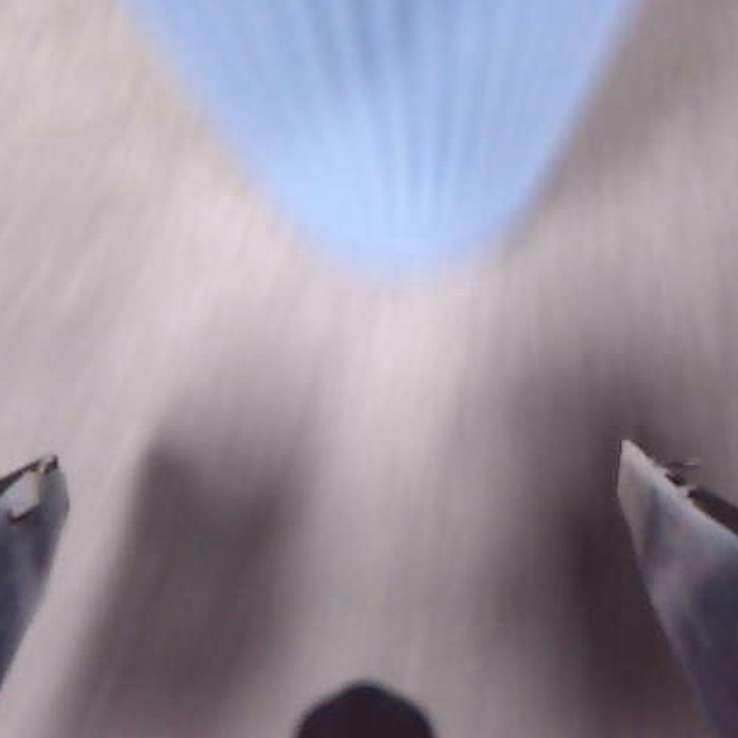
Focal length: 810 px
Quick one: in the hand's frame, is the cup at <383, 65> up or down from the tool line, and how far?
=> 6.7 cm up
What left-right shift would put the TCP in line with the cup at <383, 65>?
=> 0.3 cm to the right
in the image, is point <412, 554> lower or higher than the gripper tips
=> lower
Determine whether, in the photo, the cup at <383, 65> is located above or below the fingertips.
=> above
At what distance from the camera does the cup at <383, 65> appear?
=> approx. 8.6 cm
